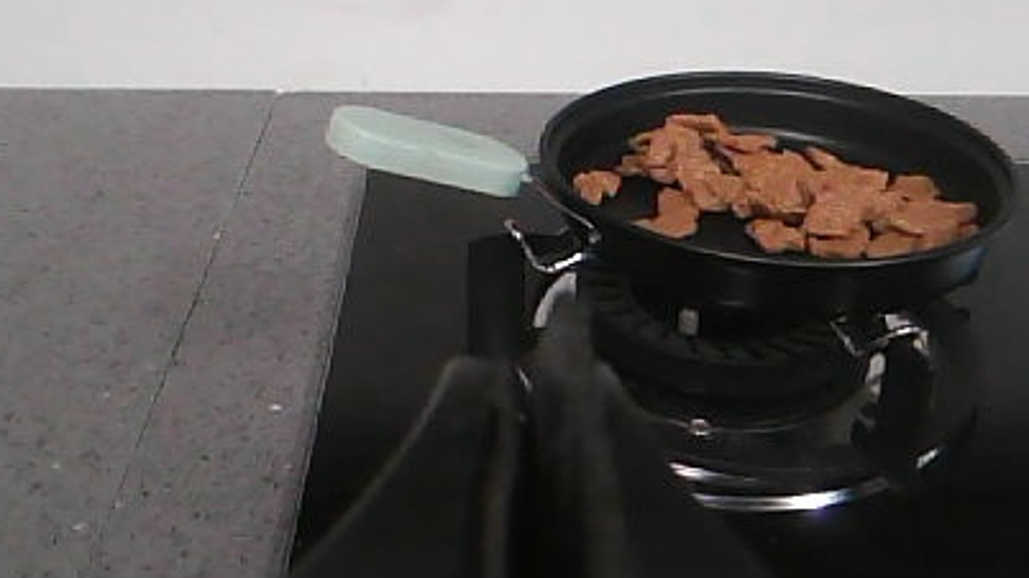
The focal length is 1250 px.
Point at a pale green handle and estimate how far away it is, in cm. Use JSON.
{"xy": [395, 144], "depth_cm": 37.4}
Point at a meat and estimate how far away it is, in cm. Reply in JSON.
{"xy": [815, 203], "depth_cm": 43.6}
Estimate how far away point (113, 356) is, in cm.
47.9
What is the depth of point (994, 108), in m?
0.719
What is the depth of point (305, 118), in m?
0.683
